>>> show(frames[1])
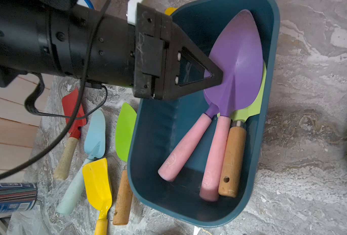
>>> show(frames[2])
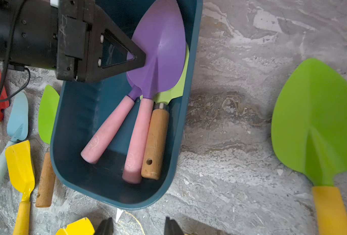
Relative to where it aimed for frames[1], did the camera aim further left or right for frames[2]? right
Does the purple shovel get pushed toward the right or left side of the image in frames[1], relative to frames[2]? right
